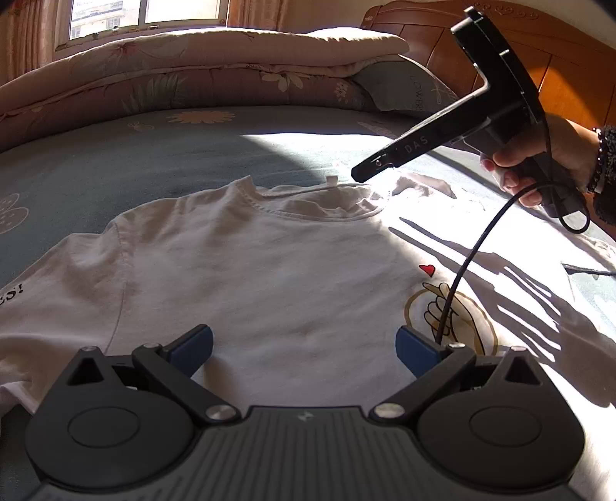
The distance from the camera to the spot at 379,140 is 525 millimeters.
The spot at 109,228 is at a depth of 198 millimeters.
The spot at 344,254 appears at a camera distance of 231 millimeters.
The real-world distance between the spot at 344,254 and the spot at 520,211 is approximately 375 millimeters.
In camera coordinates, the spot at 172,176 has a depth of 298 millimeters.
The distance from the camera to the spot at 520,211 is 383 millimeters.
